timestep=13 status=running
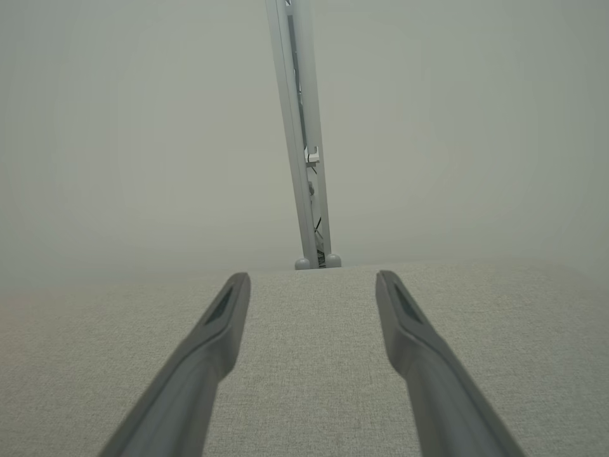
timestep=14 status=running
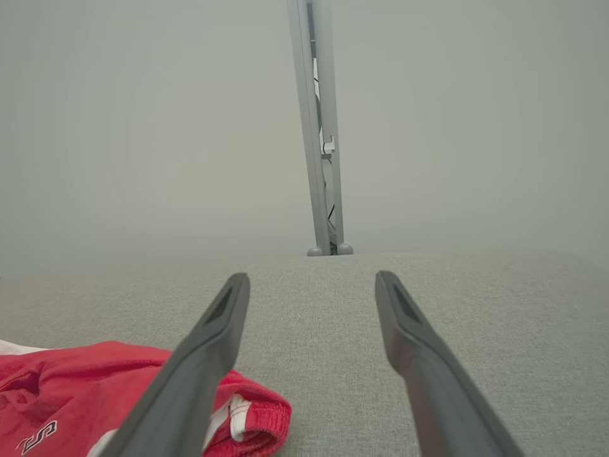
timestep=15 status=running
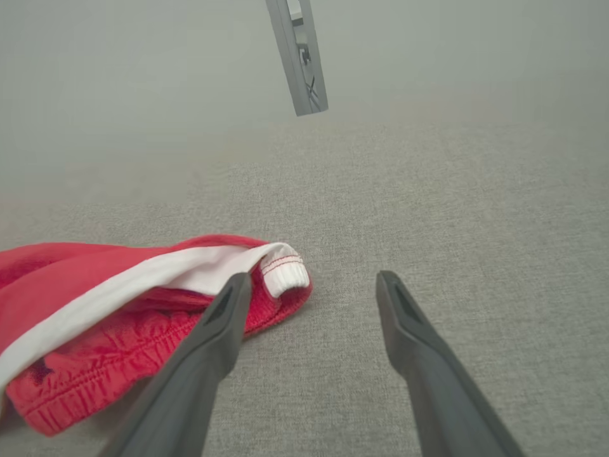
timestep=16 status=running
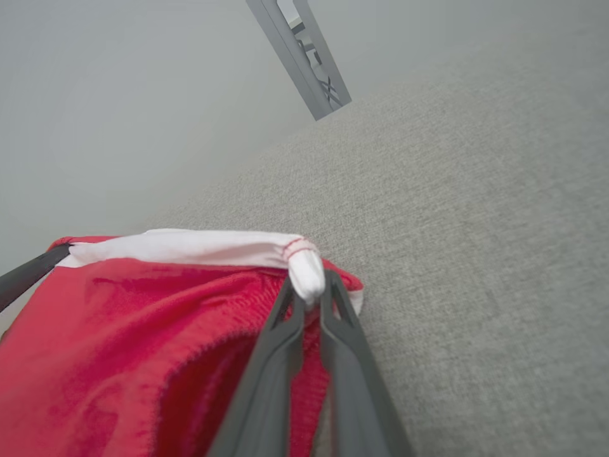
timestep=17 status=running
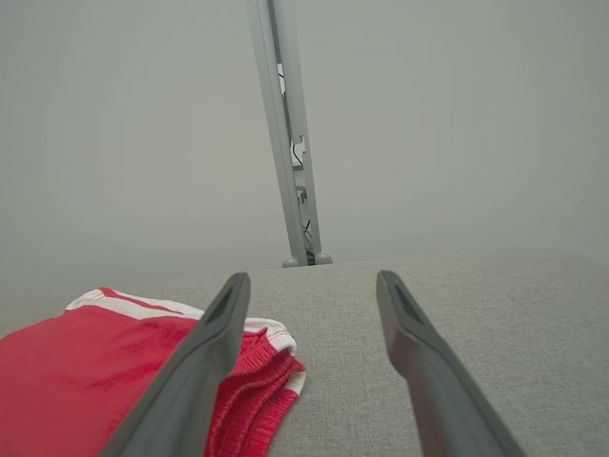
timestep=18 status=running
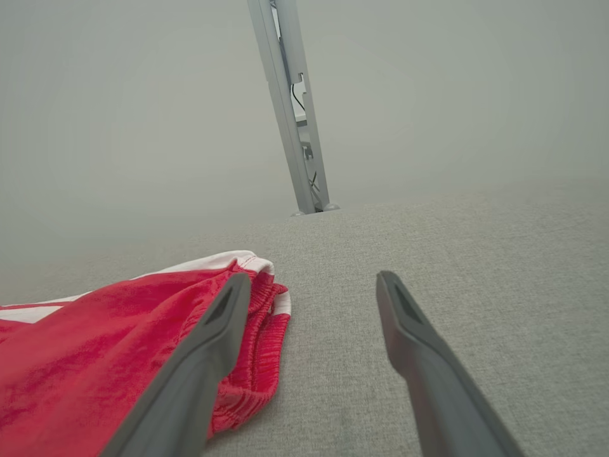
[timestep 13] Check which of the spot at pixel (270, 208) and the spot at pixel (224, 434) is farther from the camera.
the spot at pixel (270, 208)

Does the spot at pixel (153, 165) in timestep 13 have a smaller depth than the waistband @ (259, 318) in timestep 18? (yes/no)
no

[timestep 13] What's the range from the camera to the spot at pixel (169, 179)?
73.7 cm

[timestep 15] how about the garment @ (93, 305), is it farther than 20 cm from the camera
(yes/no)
no

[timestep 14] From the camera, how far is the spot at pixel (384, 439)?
21.2 cm

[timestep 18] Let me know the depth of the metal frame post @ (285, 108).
62.6 cm

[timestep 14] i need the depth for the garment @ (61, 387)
23.6 cm

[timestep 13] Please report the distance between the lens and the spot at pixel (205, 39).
63.4 cm

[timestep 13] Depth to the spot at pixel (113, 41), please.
64.1 cm

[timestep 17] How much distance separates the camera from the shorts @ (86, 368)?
24.0 cm

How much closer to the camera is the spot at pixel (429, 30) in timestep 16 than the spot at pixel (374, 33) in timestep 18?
7.4 cm

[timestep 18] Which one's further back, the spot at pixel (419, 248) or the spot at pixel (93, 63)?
the spot at pixel (93, 63)

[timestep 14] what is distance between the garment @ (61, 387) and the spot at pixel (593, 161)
96.3 cm

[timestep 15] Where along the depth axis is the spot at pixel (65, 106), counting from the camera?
67.8 cm

